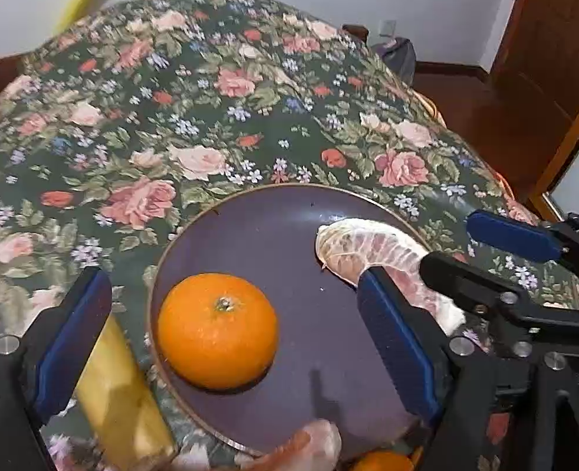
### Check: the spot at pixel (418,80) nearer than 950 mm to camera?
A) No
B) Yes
A)

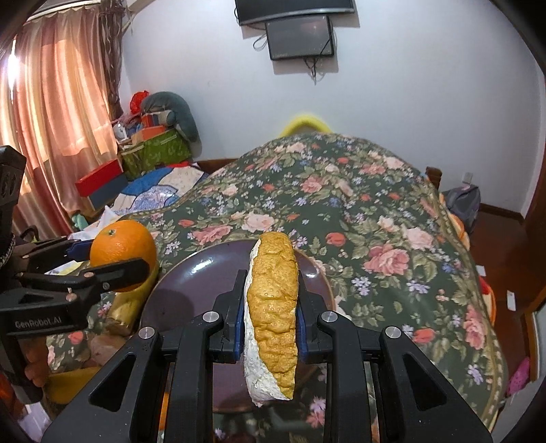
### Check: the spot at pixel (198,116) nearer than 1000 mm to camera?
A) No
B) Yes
A)

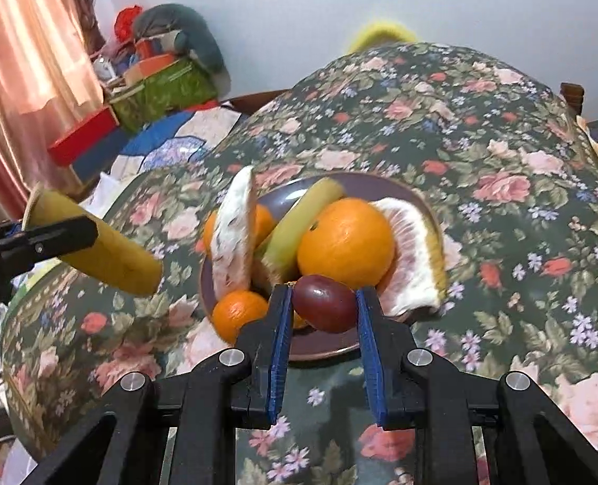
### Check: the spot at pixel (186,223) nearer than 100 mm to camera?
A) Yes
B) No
B)

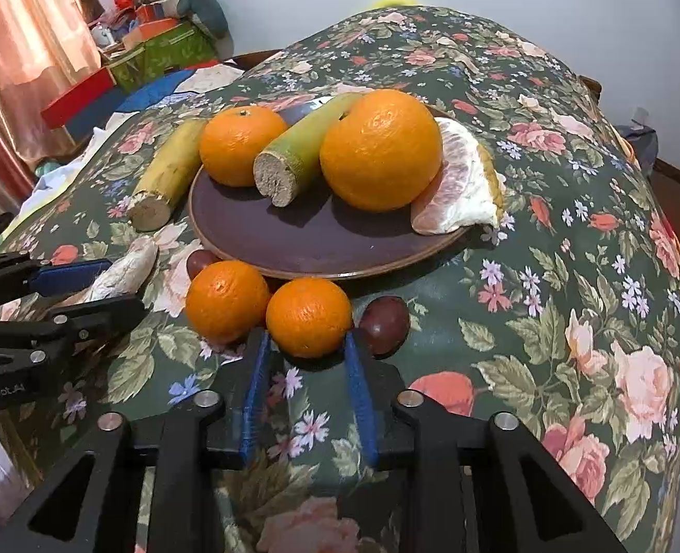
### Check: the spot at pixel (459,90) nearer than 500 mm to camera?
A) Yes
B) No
A)

